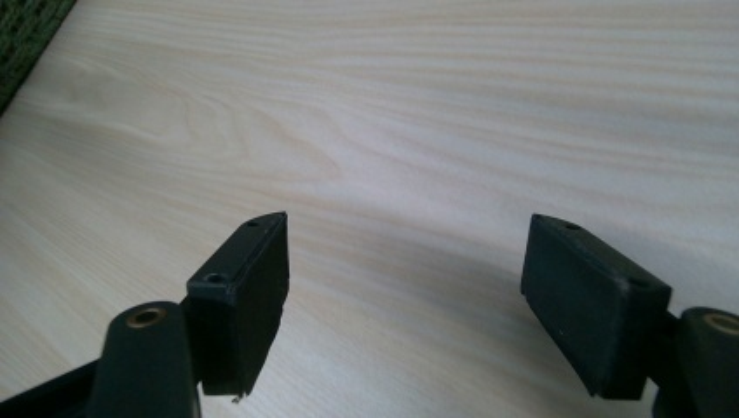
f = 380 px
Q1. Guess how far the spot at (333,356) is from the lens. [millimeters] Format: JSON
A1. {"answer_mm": 139}

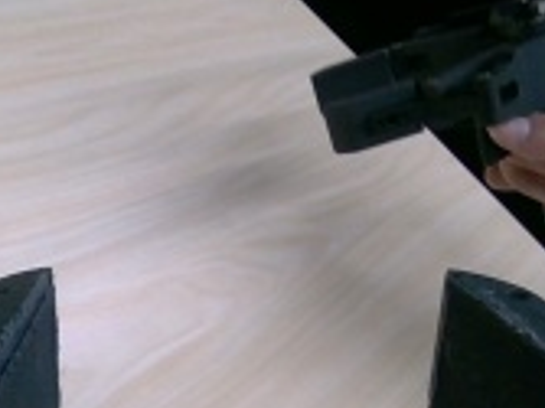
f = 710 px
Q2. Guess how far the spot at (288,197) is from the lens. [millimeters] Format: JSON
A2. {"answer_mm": 460}

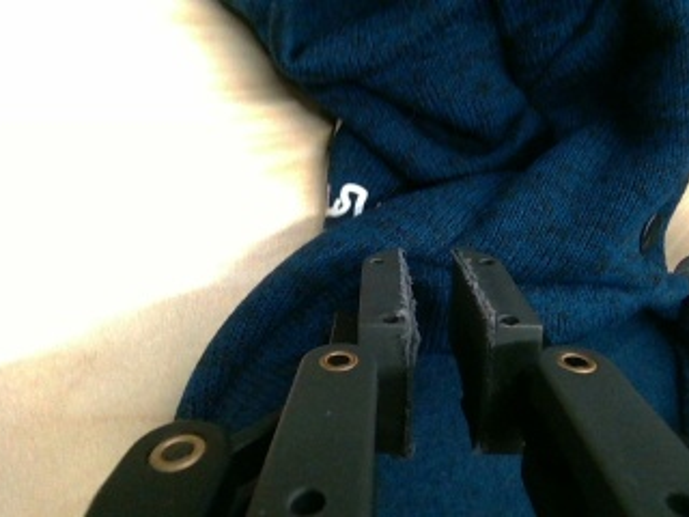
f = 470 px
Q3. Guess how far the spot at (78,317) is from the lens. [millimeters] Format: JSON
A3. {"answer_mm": 113}

